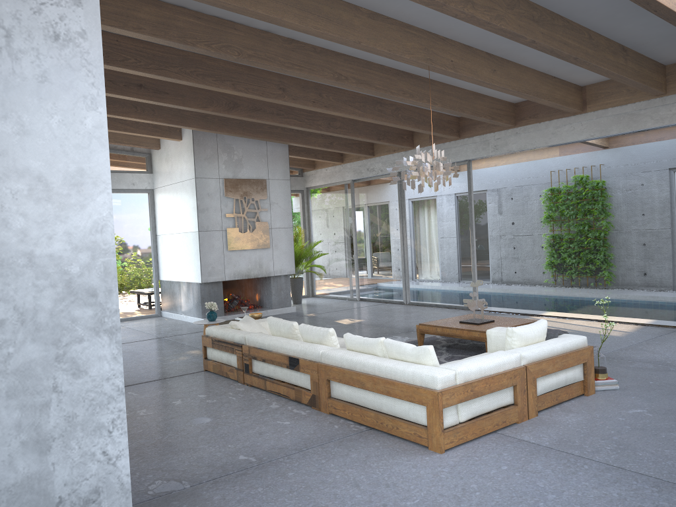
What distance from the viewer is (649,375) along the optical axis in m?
5.59

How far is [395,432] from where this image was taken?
4273 millimetres

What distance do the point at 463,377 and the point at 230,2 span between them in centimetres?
375

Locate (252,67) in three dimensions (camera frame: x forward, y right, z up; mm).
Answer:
(7977, -1165, 2541)

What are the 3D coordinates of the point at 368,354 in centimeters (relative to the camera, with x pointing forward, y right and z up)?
(471, 25, -82)

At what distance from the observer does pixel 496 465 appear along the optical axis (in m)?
3.68

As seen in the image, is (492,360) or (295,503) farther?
(492,360)

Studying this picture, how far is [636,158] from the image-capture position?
40.4ft

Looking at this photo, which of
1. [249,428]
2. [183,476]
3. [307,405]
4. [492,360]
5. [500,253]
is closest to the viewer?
[183,476]

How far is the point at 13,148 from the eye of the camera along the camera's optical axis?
1609 millimetres

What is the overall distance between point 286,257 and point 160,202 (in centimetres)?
283

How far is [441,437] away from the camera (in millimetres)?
3918

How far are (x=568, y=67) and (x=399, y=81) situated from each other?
2254 mm

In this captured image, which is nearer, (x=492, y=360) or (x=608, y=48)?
(x=492, y=360)

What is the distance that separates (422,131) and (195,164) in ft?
13.5

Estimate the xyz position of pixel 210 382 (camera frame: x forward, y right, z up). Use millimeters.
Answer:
(6273, -1362, -1383)

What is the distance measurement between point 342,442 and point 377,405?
1.31ft

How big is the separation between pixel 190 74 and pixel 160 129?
355 centimetres

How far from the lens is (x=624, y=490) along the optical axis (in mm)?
3253

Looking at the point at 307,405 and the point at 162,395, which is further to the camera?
the point at 162,395

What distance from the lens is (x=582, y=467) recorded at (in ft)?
11.8

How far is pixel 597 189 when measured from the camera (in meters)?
12.9

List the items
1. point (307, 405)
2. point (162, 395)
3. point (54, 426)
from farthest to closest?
point (162, 395)
point (307, 405)
point (54, 426)
